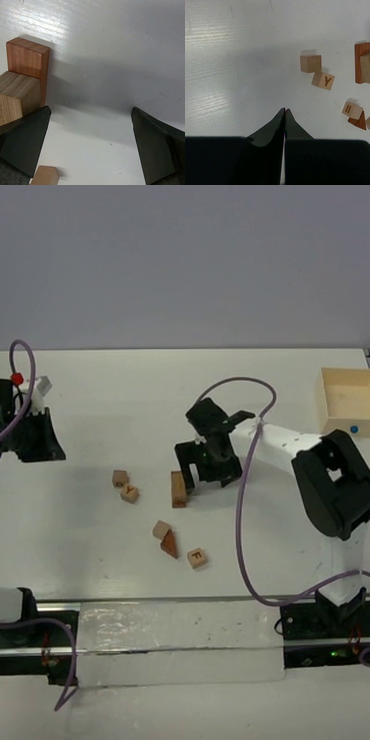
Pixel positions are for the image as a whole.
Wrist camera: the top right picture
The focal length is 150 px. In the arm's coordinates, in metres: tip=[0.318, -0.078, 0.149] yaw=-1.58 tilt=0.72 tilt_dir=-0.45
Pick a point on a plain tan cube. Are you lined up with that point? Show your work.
Plain tan cube: at (310, 64)
Going straight down, the gripper lands at: (261, 85)
Offset right in the image ≈ 0.086 m
Offset up in the image ≈ 0.039 m
Image right, in the arm's axes = (cos(yaw), sin(yaw)) = (cos(-1.58), sin(-1.58)) = (-0.009, -1.000)
Image up, in the arm's axes = (-sin(yaw), cos(yaw)) = (1.000, -0.009)
Move = offset right × image right + offset up × image up = 0.086 × (-0.009, -1.000) + 0.039 × (1.000, -0.009) = (0.038, -0.086) m
Target = tip + move = (0.318, -0.078) + (0.038, -0.086) = (0.356, -0.164) m
Length of the move = √(0.038² + (-0.086)²) = 0.094 m
Lined up (within 0.02 m)? 0.094 ≥ 0.02, so no
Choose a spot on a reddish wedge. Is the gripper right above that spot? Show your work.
Reddish wedge: at (358, 121)
Going straight down, the gripper lands at: (261, 85)
Offset right in the image ≈ 0.223 m
Offset up in the image ≈ -0.097 m
Image right, in the arm's axes = (cos(yaw), sin(yaw)) = (cos(-1.58), sin(-1.58)) = (-0.009, -1.000)
Image up, in the arm's axes = (-sin(yaw), cos(yaw)) = (1.000, -0.009)
Move = offset right × image right + offset up × image up = 0.223 × (-0.009, -1.000) + (-0.097) × (1.000, -0.009) = (-0.099, -0.222) m
Target = tip + move = (0.318, -0.078) + (-0.099, -0.222) = (0.219, -0.300) m
Length of the move = √((-0.099)² + (-0.222)²) = 0.243 m
Lined up (within 0.02 m)? 0.243 ≥ 0.02, so no
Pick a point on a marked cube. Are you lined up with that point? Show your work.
Marked cube: at (352, 110)
Going straight down, the gripper lands at: (261, 85)
Offset right in the image ≈ 0.202 m
Offset up in the image ≈ -0.064 m
Image right, in the arm's axes = (cos(yaw), sin(yaw)) = (cos(-1.58), sin(-1.58)) = (-0.009, -1.000)
Image up, in the arm's axes = (-sin(yaw), cos(yaw)) = (1.000, -0.009)
Move = offset right × image right + offset up × image up = 0.202 × (-0.009, -1.000) + (-0.064) × (1.000, -0.009) = (-0.066, -0.201) m
Target = tip + move = (0.318, -0.078) + (-0.066, -0.201) = (0.252, -0.279) m
Length of the move = √((-0.066)² + (-0.201)²) = 0.212 m
Lined up (within 0.02 m)? 0.212 ≥ 0.02, so no
